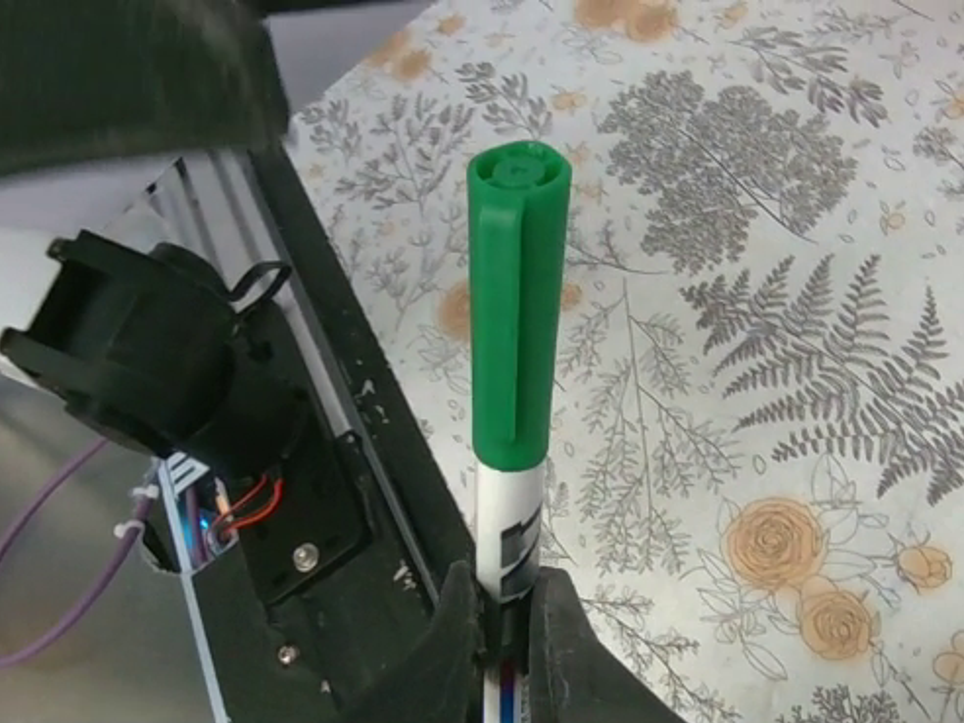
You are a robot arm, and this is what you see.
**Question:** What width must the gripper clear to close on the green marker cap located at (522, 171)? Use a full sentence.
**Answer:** The physical width of the green marker cap located at (522, 171) comes out to 0.4 in.

